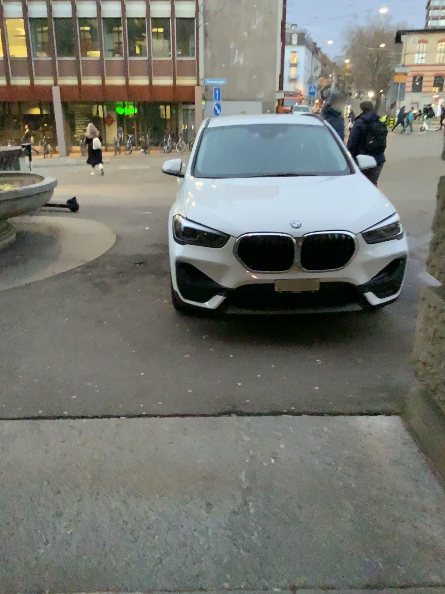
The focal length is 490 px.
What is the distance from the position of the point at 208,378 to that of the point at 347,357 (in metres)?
0.96

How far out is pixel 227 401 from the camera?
2760mm

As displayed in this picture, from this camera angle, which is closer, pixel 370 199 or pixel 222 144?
pixel 370 199

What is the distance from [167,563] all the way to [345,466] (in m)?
0.91

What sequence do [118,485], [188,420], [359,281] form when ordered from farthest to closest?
1. [359,281]
2. [188,420]
3. [118,485]

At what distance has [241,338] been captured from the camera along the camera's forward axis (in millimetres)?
3562

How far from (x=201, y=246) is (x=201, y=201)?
0.40 m

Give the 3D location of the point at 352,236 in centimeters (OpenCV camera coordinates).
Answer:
(90, -37, 339)

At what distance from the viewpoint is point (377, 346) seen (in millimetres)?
3461

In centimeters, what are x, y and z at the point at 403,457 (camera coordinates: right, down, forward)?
(83, 76, 226)

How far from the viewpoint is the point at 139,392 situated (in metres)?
2.85

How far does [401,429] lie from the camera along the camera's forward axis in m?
2.46

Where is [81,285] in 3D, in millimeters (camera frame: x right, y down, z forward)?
(-1345, -49, 4730)

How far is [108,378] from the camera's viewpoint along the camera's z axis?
3006 mm

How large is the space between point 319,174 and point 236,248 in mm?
1374

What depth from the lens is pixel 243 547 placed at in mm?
1777

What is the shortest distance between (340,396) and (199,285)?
50.9 inches

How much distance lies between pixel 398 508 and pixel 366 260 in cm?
187

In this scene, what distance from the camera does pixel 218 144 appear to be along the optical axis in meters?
4.73

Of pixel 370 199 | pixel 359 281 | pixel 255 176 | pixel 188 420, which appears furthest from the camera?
pixel 255 176

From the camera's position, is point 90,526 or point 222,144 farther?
point 222,144

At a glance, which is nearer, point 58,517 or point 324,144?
point 58,517

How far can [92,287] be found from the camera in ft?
15.3
